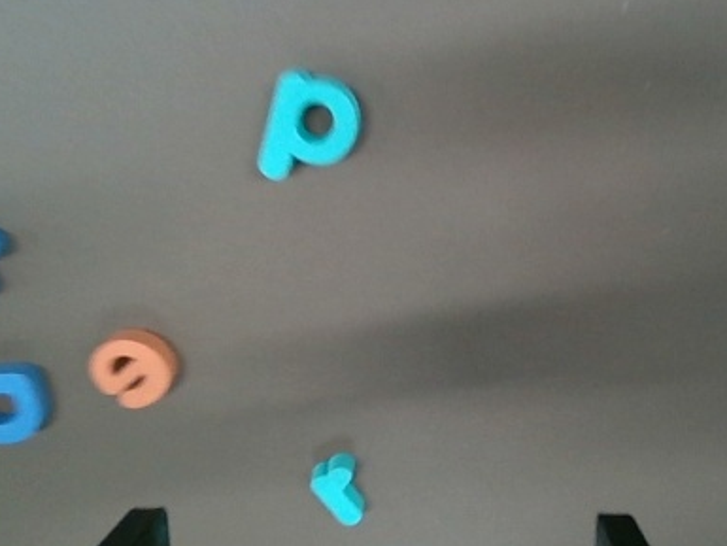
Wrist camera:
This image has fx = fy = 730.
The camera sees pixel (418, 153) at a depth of 220 mm.
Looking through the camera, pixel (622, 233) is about 224 mm away.
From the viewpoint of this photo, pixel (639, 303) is 234 mm away.
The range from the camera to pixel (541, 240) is 228 mm.
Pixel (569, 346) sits 242 mm from the camera.
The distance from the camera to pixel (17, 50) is 218 mm.
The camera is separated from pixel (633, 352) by 241 mm.
